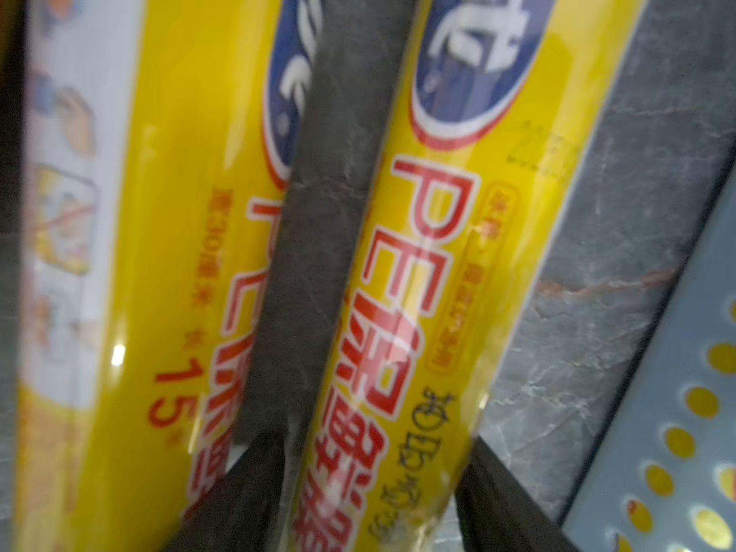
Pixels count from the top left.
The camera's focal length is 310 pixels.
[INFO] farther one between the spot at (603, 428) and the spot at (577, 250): the spot at (603, 428)
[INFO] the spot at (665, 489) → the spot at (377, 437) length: 11 cm
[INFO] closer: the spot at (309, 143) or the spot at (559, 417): the spot at (309, 143)
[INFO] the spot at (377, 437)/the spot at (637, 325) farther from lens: the spot at (637, 325)
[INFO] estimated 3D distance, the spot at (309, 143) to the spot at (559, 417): 13 cm
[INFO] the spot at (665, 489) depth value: 11 cm
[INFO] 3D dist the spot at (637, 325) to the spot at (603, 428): 4 cm
